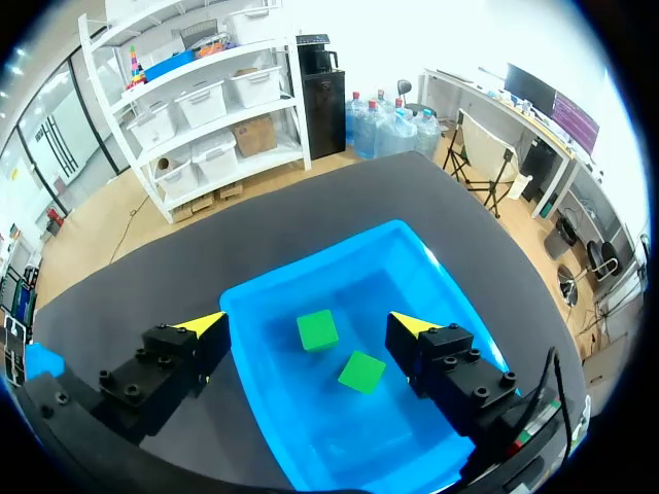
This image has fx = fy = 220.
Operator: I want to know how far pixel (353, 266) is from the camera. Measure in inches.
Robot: 7.6
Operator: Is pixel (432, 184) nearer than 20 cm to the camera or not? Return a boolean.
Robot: False
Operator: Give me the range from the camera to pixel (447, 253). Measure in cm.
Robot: 24.0
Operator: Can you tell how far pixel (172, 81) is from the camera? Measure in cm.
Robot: 98.5
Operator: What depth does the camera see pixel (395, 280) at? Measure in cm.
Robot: 21.4
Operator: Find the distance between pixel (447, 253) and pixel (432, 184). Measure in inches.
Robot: 5.5
